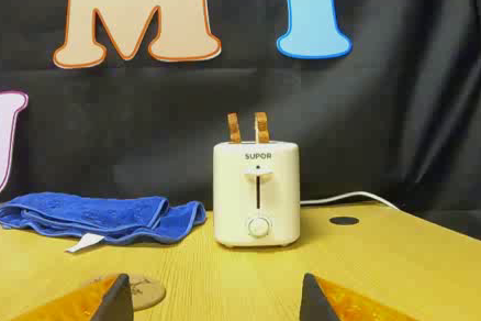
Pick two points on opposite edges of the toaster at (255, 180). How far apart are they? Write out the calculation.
Real span ≈ 12.5 cm
Opposite edges: (212, 181), (299, 179)
Span in the image = √((299 - 212)² + (181 - 179)²) = 87 px
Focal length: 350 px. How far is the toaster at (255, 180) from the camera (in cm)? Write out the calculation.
Distance = focal length × real span / span in the image = 350 × 12.5 / 87 = 50.3 cm
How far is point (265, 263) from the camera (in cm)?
42.4
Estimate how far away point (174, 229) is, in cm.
53.9
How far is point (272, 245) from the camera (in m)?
0.477
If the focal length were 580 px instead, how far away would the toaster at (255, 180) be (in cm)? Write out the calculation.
Distance = focal length × real span / span in the image = 580 × 12.5 / 87 = 83.3 cm
